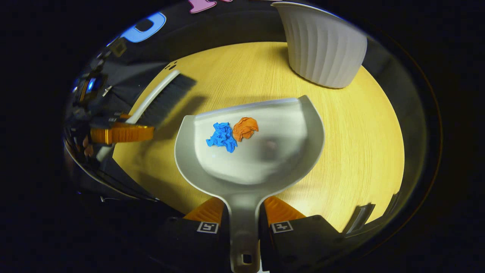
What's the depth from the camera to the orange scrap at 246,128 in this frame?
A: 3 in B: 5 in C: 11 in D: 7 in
D
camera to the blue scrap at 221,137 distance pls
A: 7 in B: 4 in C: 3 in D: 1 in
A
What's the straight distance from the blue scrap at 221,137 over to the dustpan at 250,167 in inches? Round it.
3 in.
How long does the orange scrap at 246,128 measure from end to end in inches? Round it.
2 in.
